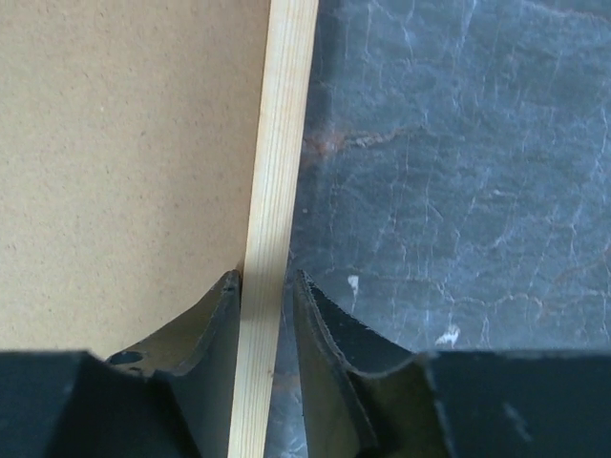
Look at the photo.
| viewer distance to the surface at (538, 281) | 17.7 centimetres |
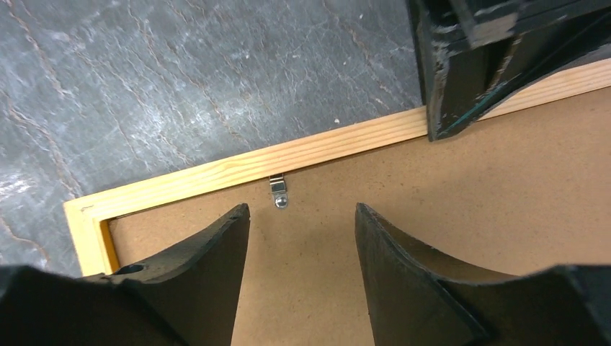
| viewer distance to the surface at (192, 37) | 17.9 centimetres |
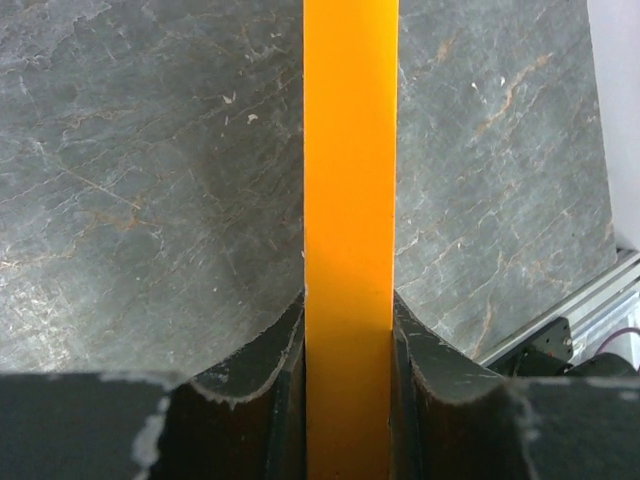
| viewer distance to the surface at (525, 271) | 56.1 centimetres |
